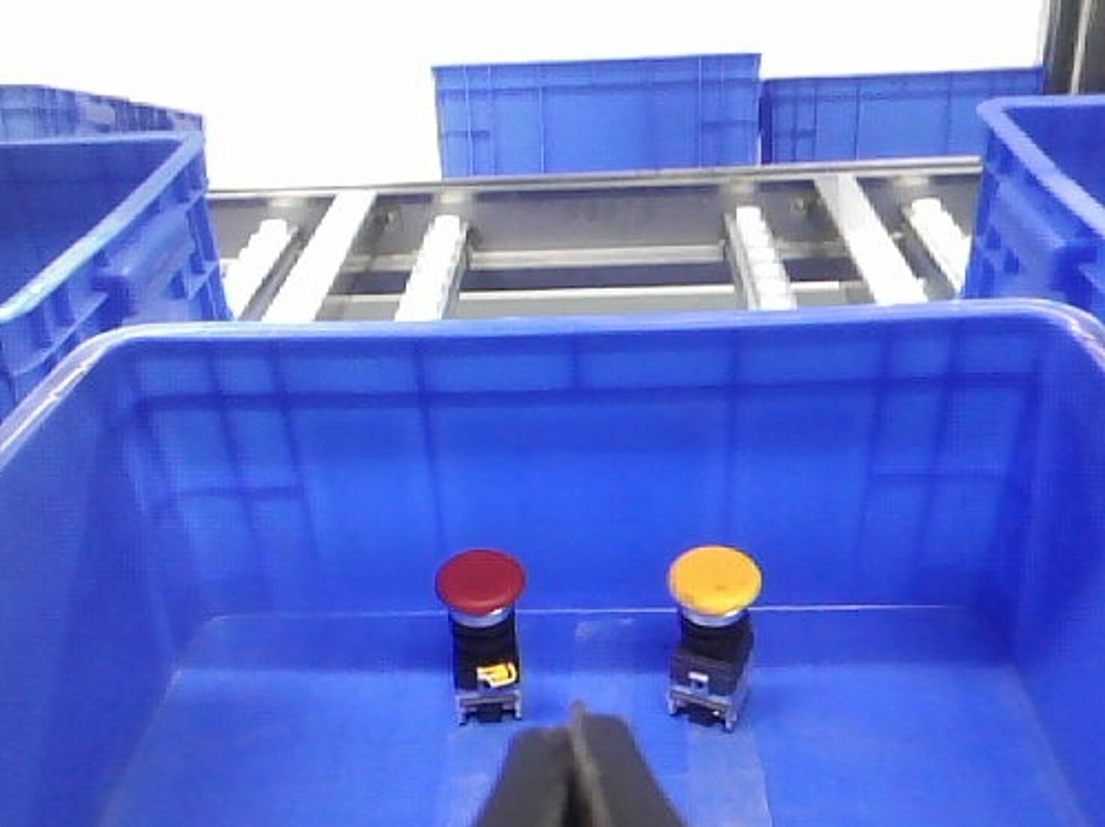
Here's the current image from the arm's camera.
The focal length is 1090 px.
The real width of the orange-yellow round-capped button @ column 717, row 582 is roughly 3.7 centimeters.
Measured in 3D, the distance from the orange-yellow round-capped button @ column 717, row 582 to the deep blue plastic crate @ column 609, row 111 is 115.6 centimeters.
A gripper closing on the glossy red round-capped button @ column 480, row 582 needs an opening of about 3.8 centimeters.
